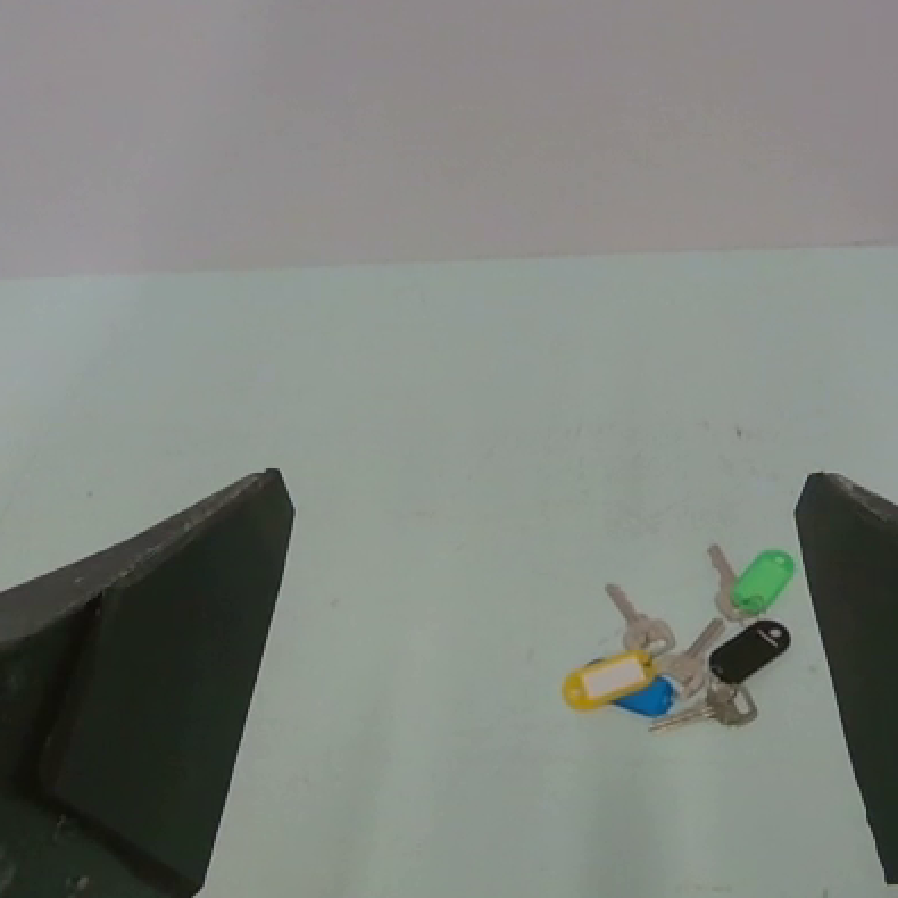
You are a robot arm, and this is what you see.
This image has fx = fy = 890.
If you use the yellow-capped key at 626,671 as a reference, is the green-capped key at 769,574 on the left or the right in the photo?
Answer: right
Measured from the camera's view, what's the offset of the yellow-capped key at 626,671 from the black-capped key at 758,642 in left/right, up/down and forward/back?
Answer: 69 mm to the left / 12 mm down / 9 mm back
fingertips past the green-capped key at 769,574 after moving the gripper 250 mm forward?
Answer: yes
